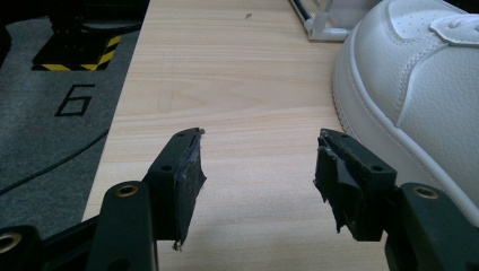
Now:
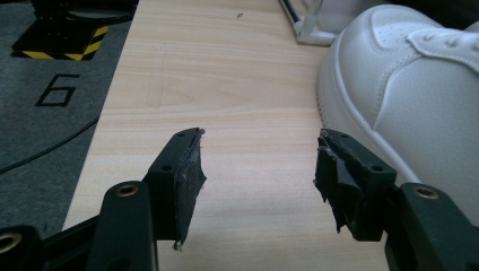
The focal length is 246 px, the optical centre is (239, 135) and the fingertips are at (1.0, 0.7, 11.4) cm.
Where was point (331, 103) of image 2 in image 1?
[348, 100]
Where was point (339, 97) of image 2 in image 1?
[357, 94]
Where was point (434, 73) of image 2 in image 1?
[464, 63]
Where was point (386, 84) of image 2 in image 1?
[409, 77]
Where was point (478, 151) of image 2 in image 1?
out of view
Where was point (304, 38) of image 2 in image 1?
[316, 36]
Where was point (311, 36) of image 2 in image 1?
[323, 33]
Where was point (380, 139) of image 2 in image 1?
[405, 137]
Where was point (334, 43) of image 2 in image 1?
[348, 38]
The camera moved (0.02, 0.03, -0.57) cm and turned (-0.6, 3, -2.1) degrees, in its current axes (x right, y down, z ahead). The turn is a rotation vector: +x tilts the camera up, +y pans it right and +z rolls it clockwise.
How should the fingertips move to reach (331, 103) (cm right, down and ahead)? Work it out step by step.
Same point in image 1: (348, 100)
Lens distortion: small
With the camera's turn undone = (348, 100) rotated by (0.6, -3, 2.1) degrees = (334, 102)
Shift in x = 334 − 331 = 3 px, too small to triangulate
Estimated depth ≈ 17.3 cm
Right of the camera = (x − centre x) × depth / focal length = (331 − 239) × 17.3 / 246 = 6.5 cm
Down from the camera = (y − centre y) × depth / focal length = (103 − 135) × 17.3 / 246 = -2.3 cm
From the fingertips = (right, down, depth) − fingertips = (6.5, -2.3, 17.3) − (1.0, 0.7, 11.4) = (5.5, -3.0, 5.9) cm
If I closed now, would that point be between the fingertips? no
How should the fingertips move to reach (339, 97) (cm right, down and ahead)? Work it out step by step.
Same point in image 1: (357, 94)
Lens distortion: small
With the camera's turn undone = (357, 94) rotated by (0.6, -3, 2.1) degrees = (343, 96)
Shift in x = 343 − 339 = 4 px, too small to triangulate
Estimated depth ≈ 16.6 cm
Right of the camera = (x − centre x) × depth / focal length = (339 − 239) × 16.6 / 246 = 6.7 cm
Down from the camera = (y − centre y) × depth / focal length = (97 − 135) × 16.6 / 246 = -2.6 cm
From the fingertips = (right, down, depth) − fingertips = (6.7, -2.6, 16.6) − (1.0, 0.7, 11.4) = (5.7, -3.3, 5.2) cm
If I closed now, would that point be between the fingertips? no
